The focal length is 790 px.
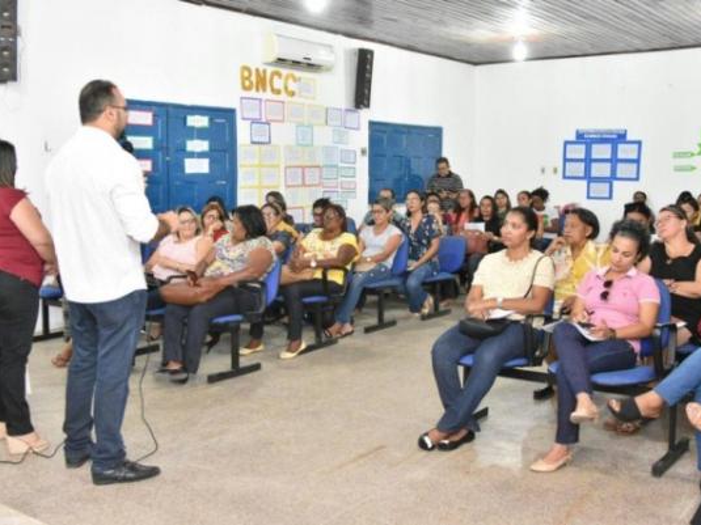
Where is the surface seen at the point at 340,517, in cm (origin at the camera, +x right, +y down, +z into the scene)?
(-4, 98, 305)

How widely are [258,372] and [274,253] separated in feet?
2.68

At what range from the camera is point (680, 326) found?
3.92m

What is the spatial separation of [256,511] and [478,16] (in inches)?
262

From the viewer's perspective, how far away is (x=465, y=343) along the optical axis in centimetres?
390

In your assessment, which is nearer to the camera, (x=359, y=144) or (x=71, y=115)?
(x=71, y=115)

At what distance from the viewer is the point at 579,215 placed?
4.67m

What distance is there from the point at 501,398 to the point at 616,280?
1.18 m

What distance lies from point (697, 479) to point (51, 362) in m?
4.22

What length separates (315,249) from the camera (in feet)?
20.8

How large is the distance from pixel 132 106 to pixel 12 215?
398cm

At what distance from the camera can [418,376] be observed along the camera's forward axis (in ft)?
17.1

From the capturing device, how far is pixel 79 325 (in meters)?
3.36

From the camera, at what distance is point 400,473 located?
11.5 feet

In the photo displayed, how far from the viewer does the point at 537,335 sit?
12.6ft

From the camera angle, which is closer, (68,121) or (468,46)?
(68,121)

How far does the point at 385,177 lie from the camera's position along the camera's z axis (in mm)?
10547

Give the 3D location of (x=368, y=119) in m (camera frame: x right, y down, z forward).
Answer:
(0.23, -1.81, 10.09)

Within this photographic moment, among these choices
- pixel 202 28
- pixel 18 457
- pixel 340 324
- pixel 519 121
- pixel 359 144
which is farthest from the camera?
pixel 519 121

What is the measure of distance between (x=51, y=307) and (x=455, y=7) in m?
4.81

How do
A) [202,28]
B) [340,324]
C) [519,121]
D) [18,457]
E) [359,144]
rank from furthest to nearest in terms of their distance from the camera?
[519,121] → [359,144] → [202,28] → [340,324] → [18,457]

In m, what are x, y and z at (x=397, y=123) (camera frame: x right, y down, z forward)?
(0.63, -1.86, 10.62)
